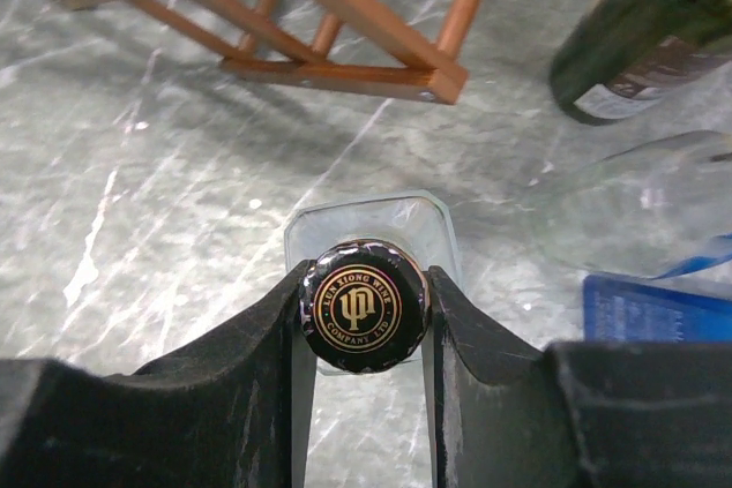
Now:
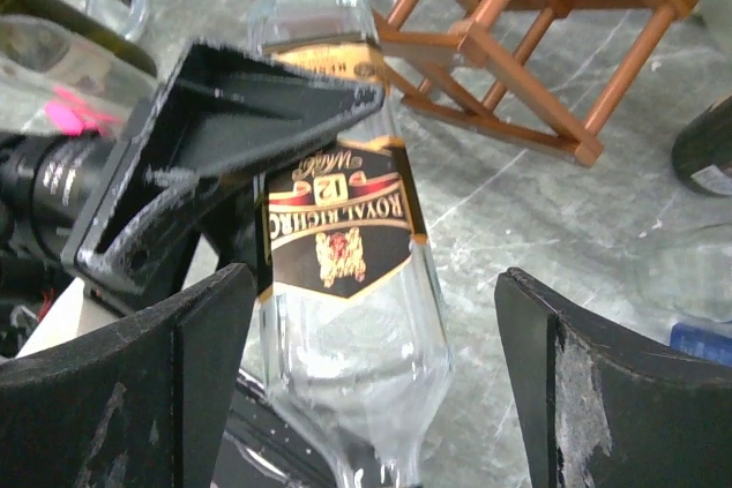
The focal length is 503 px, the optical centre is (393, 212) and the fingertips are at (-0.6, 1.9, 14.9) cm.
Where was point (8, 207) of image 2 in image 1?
out of view
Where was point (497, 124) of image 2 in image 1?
[330, 68]
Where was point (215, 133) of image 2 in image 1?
out of view
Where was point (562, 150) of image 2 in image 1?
[414, 85]
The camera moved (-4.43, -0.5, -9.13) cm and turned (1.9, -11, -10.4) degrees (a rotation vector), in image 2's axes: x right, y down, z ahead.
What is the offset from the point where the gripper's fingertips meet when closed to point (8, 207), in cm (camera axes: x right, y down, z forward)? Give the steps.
Match in image 1: out of view, so can't triangulate
Depth ≈ 20.0 cm
Right of the camera ≈ -15.5 cm
Down from the camera ≈ -0.2 cm
Offset = (right, down, depth) - fingertips = (-15.5, -0.2, 20.0) - (-0.6, 1.9, 14.9) = (-14.9, -2.1, 5.1) cm
Would the fingertips close on that exact spot? no
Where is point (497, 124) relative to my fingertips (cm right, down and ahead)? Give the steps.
Match in image 1: (330, 68)
Lens distortion: small
Without the rotation = (330, 68) rotated by (-1.9, 11, 10.4) degrees = (452, 86)
Disparity in x = 452 - 497 = -45 px
Pixels from centre = 452 - 393 = 59 px
Depth = (focal length * move right - pixels from centre * move ahead) / disparity = (503 * (-4.43) - 59 * (-9.13)) / (-45) = (-2228.29 - (-538.67)) / (-45) = -1689.62 / (-45) = 37.5 cm
Right of the camera = (x - centre x) * depth / focal length = (497 - 393) * 37.5 / 503 = 7.8 cm
Down from the camera = (y - centre y) * depth / focal length = (124 - 212) * 37.5 / 503 = -6.6 cm
Offset = (right, down, depth) - fingertips = (7.8, -6.6, 37.5) - (-0.6, 1.9, 14.9) = (8.4, -8.5, 22.6) cm
Would the fingertips close on that exact spot? no
